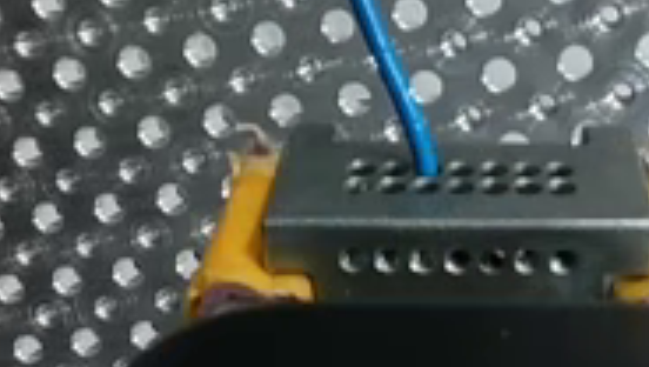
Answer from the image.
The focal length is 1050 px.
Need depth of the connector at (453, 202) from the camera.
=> 12.1 cm.
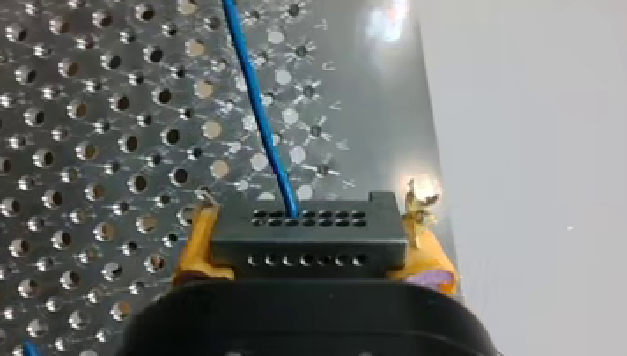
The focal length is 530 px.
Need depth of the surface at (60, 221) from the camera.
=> 25.5 cm.
